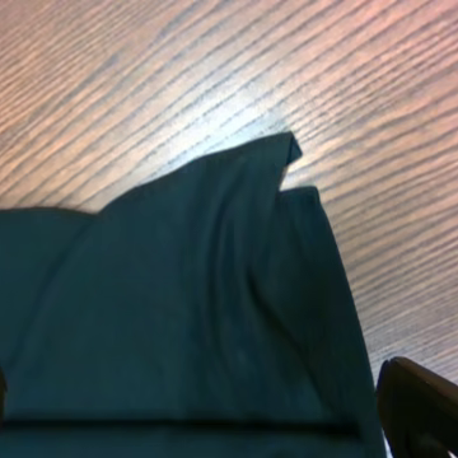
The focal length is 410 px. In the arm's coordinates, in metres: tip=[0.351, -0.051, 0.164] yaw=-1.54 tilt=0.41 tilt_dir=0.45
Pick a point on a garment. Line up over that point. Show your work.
Garment: pixel (158, 311)
Spot straight below the gripper: (237, 267)
Offset right in the image: about -0.052 m
Offset up in the image: about -0.031 m
Image right, in the arm's axes = (cos(yaw), sin(yaw)) = (cos(-1.54), sin(-1.54)) = (0.031, -1.000)
Image up, in the arm's axes = (-sin(yaw), cos(yaw)) = (1.000, 0.031)
Move = offset right * image right + offset up * image up = -0.052 * (0.031, -1.000) + (-0.031) * (1.000, 0.031) = (-0.033, 0.051) m
New position = tip + move = (0.351, -0.051) + (-0.033, 0.051) = (0.318, 0.000) m
Distance to move = sqrt((-0.033)^2 + 0.051^2) = 0.061 m
Lined up already (within 0.02 m)? 0.061 >= 0.02, so no
